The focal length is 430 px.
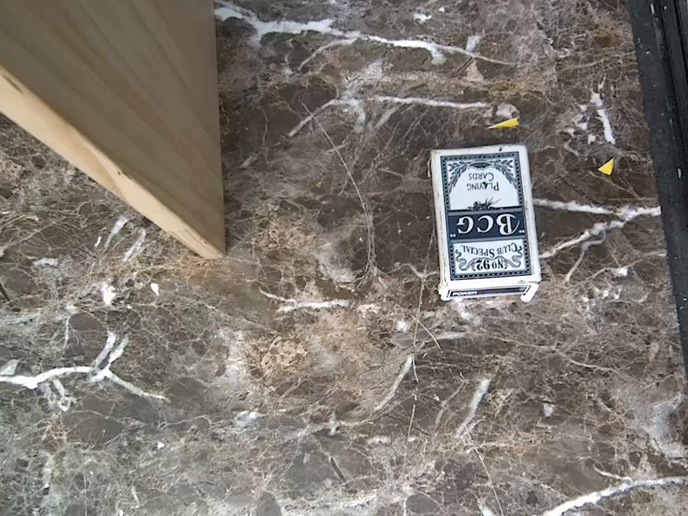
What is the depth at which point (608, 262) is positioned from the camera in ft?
0.95

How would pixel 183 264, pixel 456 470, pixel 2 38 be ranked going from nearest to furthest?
1. pixel 2 38
2. pixel 456 470
3. pixel 183 264

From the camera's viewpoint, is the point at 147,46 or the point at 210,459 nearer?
the point at 147,46

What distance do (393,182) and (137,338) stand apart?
201 mm

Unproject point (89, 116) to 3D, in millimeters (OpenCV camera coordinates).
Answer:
(-89, -45, 169)

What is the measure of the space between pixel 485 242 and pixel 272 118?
0.17 metres

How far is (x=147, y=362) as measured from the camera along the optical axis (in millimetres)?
292

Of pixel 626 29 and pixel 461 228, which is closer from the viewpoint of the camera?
pixel 461 228

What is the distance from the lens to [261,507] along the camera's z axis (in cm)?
26.3

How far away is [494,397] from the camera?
27.1 centimetres

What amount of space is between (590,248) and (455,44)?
0.569 feet

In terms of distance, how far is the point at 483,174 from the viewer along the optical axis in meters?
0.29

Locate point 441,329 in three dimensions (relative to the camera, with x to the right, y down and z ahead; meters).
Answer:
(0.068, 0.047, 0.285)

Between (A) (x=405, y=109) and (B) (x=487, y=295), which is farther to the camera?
(A) (x=405, y=109)

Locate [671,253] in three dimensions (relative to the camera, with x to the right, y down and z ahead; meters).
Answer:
(0.246, -0.003, 0.302)

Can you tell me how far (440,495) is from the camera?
258 millimetres

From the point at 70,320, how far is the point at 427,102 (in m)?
0.28

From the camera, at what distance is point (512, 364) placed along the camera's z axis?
0.28 meters

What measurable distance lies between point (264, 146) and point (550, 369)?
0.814 feet

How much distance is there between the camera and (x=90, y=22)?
0.584 ft

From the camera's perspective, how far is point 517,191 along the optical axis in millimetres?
286

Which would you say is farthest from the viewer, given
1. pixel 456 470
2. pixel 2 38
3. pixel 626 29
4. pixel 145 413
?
pixel 626 29

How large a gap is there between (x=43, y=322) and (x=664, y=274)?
1.407 feet
